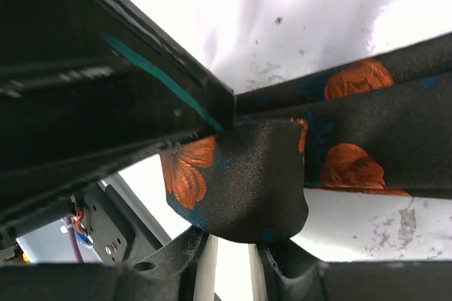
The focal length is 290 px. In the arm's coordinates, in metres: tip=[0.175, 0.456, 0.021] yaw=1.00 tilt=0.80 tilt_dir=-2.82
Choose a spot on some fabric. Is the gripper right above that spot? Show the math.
Fabric: at (378, 124)
Going straight down, the gripper lands at: (243, 202)
Offset right in the picture ≈ 0.063 m
Offset up in the picture ≈ 0.055 m
Picture right, in the arm's axes = (cos(yaw), sin(yaw)) = (cos(1.00), sin(1.00)) = (0.540, 0.841)
Picture up, in the arm's axes = (-sin(yaw), cos(yaw)) = (-0.841, 0.540)
Move = offset right * picture right + offset up * picture up = 0.063 * (0.540, 0.841) + 0.055 * (-0.841, 0.540) = (-0.012, 0.083) m
Goal = tip + move = (0.175, 0.456) + (-0.012, 0.083) = (0.163, 0.539) m
Length of the move = sqrt((-0.012)^2 + 0.083^2) = 0.084 m
Lined up (within 0.02 m)? 0.084 >= 0.02, so no
